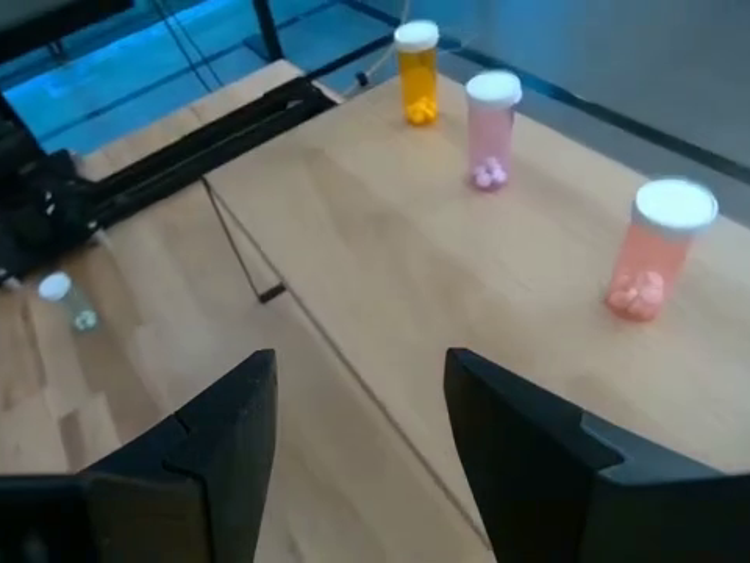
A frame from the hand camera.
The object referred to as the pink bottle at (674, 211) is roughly 6.3 centimetres long.
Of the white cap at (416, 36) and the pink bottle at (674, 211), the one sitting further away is the white cap.
